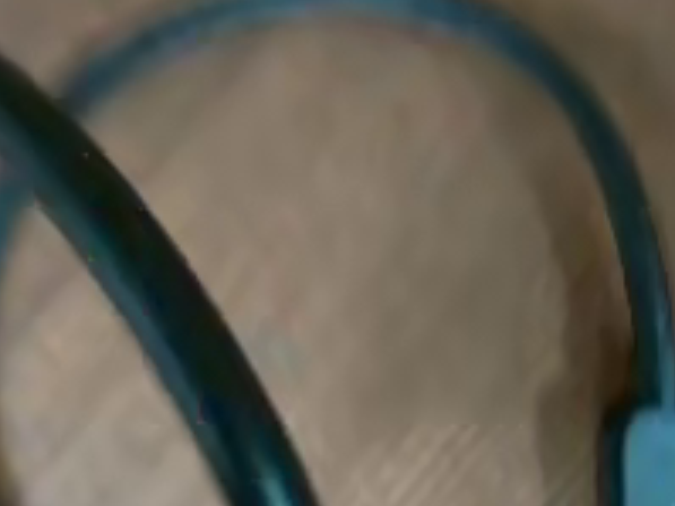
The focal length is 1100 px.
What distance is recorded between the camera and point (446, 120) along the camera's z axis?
162 millimetres

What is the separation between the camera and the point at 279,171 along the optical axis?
16.6cm

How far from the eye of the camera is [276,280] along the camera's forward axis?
0.163 metres

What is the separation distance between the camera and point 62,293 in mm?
169

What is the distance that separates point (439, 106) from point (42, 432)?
0.252ft

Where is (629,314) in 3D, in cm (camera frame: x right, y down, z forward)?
(3.9, 0.9, 15.0)

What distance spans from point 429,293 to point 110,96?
5.9cm

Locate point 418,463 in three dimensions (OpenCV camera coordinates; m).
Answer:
(0.011, 0.030, 0.153)

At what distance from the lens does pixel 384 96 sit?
16.5 centimetres

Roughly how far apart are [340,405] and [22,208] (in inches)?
2.37

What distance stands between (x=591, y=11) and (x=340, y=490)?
7.6 cm

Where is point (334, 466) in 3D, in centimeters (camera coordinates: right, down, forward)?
(-0.1, 3.1, 15.5)

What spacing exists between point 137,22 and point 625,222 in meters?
0.081

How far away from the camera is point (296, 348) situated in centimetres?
16.0

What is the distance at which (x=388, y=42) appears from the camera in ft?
0.544

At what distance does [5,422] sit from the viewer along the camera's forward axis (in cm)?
16.7

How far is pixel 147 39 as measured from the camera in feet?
0.572
